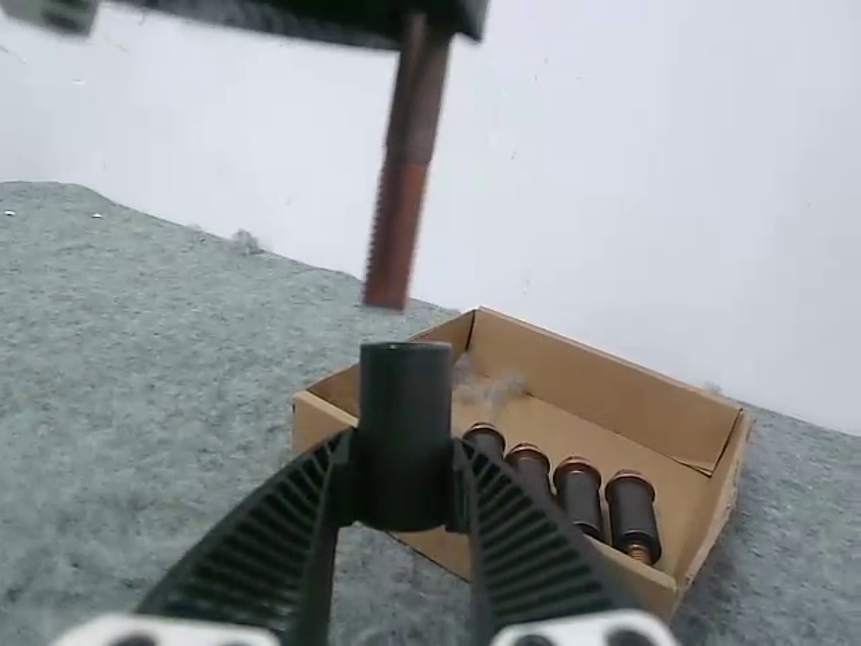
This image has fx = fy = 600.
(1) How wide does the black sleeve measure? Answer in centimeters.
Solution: 2.0
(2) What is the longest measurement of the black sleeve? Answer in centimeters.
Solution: 3.8
